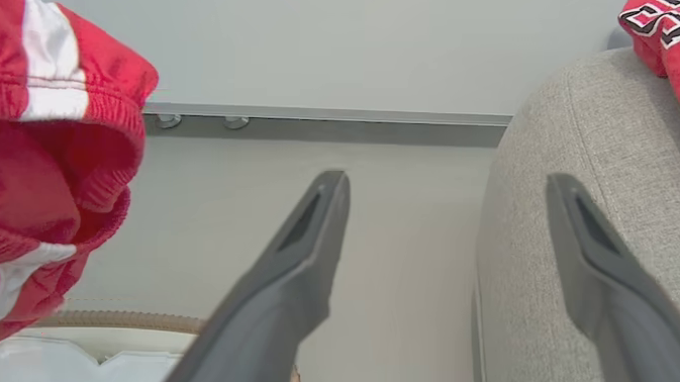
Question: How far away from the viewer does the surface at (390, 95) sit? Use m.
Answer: 0.701

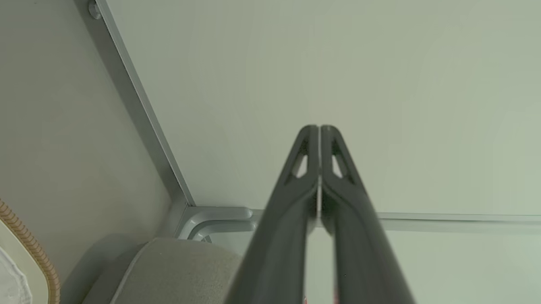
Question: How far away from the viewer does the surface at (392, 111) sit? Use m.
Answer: 0.646

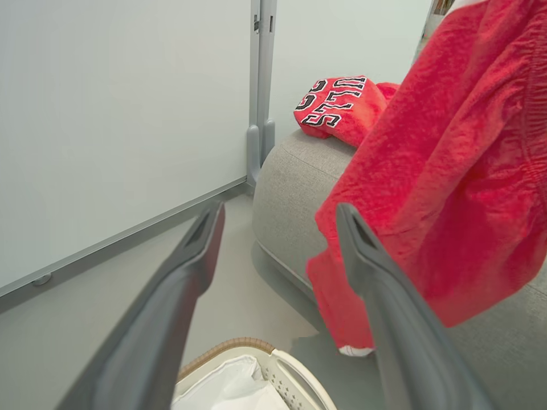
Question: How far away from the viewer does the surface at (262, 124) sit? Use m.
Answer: 0.794

